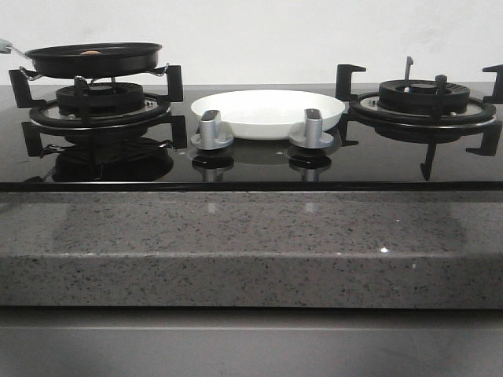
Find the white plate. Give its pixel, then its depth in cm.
(271, 118), 27.2 cm
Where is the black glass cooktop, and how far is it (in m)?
(181, 152), 0.837 m
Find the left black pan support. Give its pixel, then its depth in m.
(157, 117), 0.492 m
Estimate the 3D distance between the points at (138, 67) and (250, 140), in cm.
17.8
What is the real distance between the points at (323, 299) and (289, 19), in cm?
63.4
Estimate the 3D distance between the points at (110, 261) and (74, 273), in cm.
2.5
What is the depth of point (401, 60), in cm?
76.6
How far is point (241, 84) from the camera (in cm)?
78.7
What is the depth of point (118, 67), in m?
0.450
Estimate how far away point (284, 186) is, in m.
0.310
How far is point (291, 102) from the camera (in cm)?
54.2
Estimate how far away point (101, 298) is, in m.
0.245
